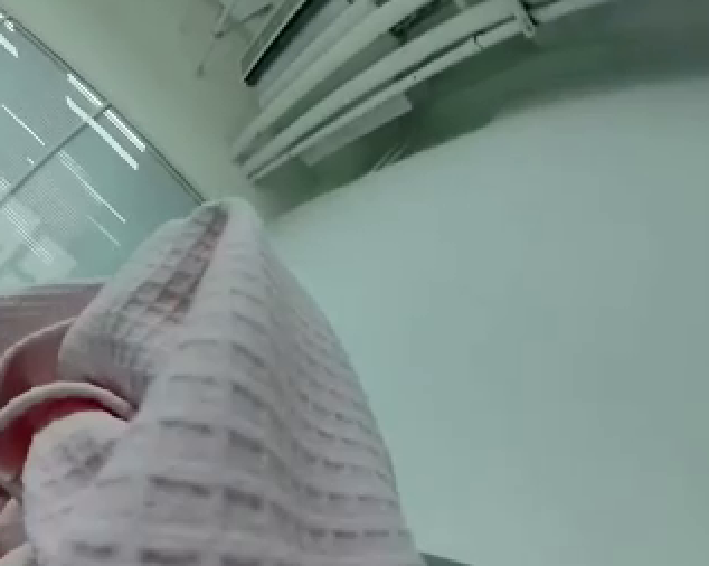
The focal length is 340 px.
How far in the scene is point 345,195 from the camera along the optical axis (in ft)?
5.759

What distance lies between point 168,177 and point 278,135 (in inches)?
31.43

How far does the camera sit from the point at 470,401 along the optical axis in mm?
457

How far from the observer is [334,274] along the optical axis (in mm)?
1063

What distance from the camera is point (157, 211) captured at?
6.730 ft

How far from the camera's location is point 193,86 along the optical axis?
2.236 m

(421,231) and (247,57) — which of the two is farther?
(247,57)

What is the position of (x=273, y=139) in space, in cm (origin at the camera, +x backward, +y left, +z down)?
(-211.1, 47.0, -92.2)

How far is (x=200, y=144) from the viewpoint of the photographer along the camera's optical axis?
7.431ft

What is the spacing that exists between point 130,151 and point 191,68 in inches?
32.11

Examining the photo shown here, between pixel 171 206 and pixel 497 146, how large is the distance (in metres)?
1.956

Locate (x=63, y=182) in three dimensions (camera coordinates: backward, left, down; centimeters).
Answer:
(-165.6, 174.6, -75.2)

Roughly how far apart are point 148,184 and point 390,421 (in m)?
2.260

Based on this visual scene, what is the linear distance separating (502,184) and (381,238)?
1.194 ft

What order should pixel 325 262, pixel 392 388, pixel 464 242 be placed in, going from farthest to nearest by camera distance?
pixel 325 262 > pixel 464 242 > pixel 392 388

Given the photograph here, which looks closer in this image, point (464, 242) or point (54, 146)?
point (464, 242)

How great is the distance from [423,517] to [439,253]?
0.577 m

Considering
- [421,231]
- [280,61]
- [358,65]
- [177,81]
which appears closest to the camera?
[421,231]

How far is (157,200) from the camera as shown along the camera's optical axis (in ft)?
6.737

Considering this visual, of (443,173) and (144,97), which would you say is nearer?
(443,173)

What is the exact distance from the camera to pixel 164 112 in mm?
2099

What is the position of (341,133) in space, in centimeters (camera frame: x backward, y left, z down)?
(-189.5, 5.0, -82.9)

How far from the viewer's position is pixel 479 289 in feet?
2.071
